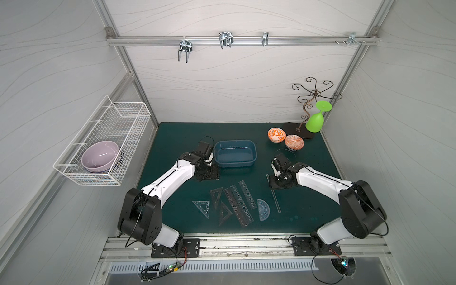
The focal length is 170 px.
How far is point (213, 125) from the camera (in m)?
1.232
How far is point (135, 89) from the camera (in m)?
1.011
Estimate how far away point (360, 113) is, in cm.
90.6
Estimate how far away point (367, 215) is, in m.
0.454
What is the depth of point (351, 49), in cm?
88.0
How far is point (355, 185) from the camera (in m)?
0.483
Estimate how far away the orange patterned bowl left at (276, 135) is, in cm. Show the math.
Edges: (267, 135), (285, 135)
True size ≈ 11.6 cm
Apparent size = 285 − 267 = 18 px
Distance = focal length × true size ÷ apparent size = 170 × 11.6 ÷ 18 = 109.6 cm
